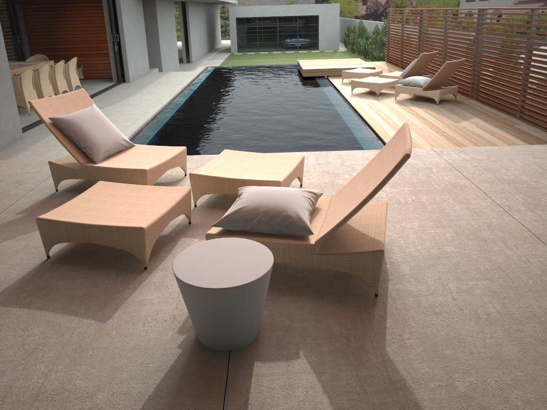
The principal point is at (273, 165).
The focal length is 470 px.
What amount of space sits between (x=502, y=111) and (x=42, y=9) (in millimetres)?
15615

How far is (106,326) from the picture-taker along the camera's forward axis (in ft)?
7.91

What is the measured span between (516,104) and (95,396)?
785 cm

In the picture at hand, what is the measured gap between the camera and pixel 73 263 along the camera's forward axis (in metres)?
3.04

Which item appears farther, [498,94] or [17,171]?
[498,94]

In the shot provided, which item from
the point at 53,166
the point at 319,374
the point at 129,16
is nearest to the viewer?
the point at 319,374

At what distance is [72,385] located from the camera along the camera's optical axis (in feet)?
6.67

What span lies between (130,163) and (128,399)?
247 cm

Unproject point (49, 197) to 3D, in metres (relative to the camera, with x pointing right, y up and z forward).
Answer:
(-1.97, -0.28, 4.15)

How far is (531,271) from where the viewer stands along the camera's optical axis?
2790mm

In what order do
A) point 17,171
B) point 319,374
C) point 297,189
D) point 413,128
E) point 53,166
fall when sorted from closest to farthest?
1. point 319,374
2. point 297,189
3. point 53,166
4. point 17,171
5. point 413,128

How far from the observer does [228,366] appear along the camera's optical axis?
2.12 meters

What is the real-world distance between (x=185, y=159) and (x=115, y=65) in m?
9.61

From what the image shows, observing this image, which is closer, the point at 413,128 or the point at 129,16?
the point at 413,128

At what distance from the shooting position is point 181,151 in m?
4.43

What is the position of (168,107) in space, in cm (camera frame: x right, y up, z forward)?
(-214, 119, 964)

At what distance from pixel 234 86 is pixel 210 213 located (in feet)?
28.5

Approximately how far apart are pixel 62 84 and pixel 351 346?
10190mm

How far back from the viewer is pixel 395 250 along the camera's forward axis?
3.08 metres

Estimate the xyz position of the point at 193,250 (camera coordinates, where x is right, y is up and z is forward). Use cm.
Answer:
(-40, -42, 233)

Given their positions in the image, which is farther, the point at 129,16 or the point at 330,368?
the point at 129,16

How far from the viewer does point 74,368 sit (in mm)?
2129

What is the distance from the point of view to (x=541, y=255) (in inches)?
116
